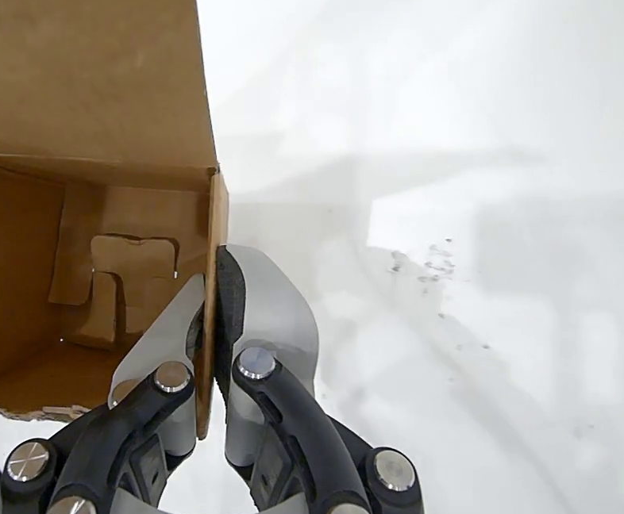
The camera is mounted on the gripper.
point x=381, y=308 distance from point x=570, y=445 (cm) = 8.1
camera depth of point x=570, y=445 (cm) = 15.1
farther of point x=56, y=494 and point x=381, y=308 = point x=381, y=308
point x=17, y=486 depth from viewpoint (cm) = 5.4
